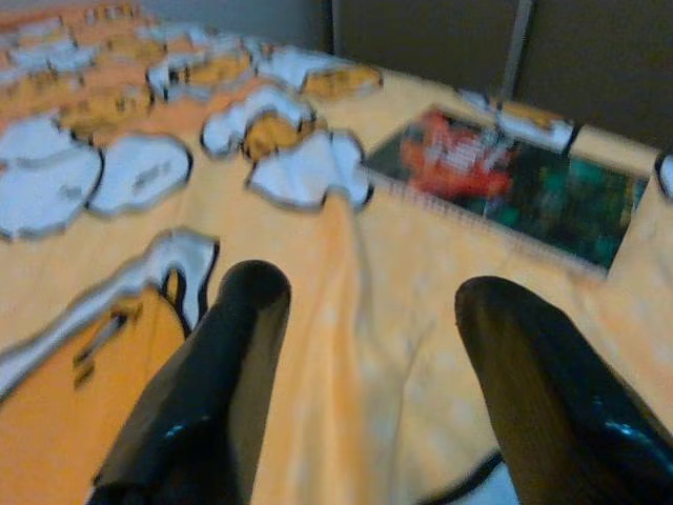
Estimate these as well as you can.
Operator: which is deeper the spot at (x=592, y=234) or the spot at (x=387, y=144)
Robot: The spot at (x=387, y=144)
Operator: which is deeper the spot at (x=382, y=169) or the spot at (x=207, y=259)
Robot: The spot at (x=382, y=169)
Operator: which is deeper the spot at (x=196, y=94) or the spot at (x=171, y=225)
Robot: The spot at (x=196, y=94)
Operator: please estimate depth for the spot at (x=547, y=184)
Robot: 340 millimetres
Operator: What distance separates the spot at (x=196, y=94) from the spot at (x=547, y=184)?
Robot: 411 millimetres
